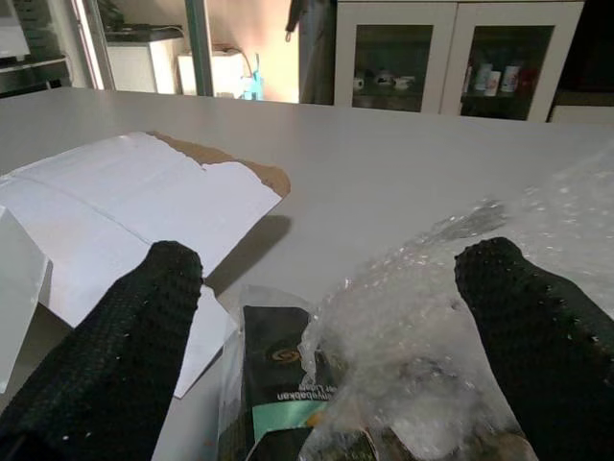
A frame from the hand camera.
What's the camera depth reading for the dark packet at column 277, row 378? About 5.1 inches.
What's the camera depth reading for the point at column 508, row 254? About 3.5 inches.
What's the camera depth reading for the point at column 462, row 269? About 4.0 inches.
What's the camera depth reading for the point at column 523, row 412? About 3.0 inches.
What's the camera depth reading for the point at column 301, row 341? About 5.7 inches.
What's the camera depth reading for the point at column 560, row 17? About 38.8 inches.
